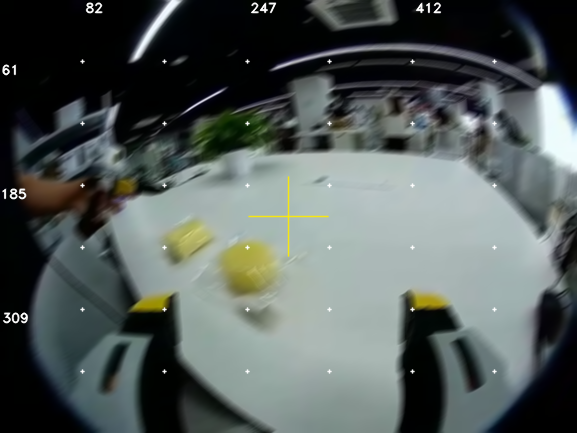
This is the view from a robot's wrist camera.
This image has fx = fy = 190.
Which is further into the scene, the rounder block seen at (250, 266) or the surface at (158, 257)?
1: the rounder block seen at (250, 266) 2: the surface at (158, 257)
2
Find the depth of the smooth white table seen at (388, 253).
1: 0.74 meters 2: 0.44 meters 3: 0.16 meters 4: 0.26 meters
4
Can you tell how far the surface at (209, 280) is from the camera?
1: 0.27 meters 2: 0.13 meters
1
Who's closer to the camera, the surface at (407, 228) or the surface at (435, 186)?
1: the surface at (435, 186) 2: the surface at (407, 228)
2
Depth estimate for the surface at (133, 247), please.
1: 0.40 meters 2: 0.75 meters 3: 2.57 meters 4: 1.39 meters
1
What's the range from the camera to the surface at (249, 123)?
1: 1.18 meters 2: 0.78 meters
2
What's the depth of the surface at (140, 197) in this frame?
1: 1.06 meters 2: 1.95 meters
1
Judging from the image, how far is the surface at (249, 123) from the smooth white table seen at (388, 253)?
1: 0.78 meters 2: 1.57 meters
1
